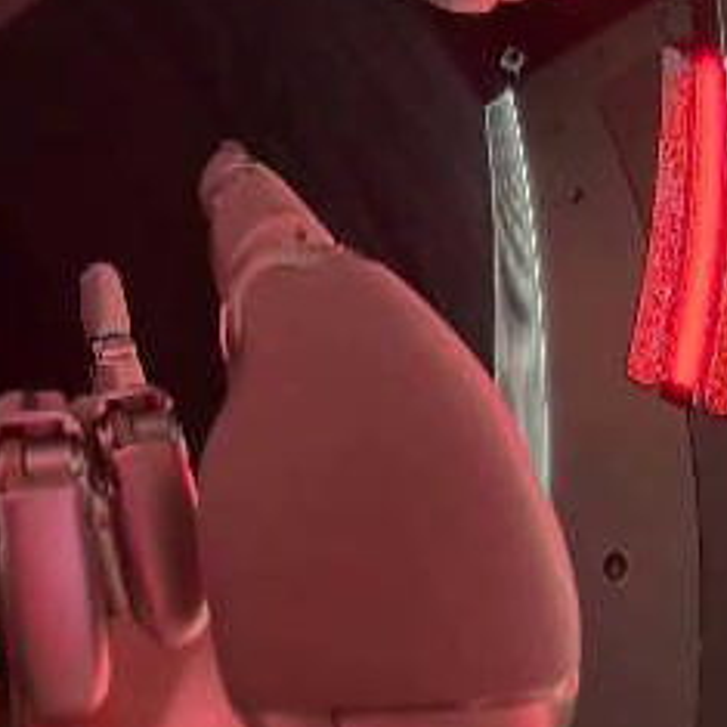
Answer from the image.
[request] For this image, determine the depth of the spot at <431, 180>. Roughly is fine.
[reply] 5 ft
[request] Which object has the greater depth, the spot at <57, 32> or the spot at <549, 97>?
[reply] The spot at <549, 97>
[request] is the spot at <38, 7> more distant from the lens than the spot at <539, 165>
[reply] No
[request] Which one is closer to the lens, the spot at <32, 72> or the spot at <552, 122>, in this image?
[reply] The spot at <32, 72>
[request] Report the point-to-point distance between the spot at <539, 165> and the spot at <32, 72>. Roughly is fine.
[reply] 7 ft
